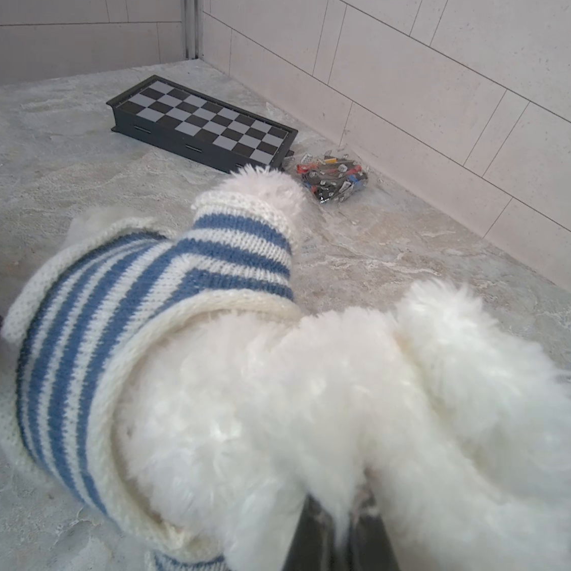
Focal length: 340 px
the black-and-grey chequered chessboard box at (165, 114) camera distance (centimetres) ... 49.9
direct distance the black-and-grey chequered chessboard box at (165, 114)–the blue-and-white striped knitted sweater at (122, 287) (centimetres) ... 47.0
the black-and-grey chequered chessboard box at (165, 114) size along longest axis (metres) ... 0.250
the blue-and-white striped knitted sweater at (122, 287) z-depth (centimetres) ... 12.8
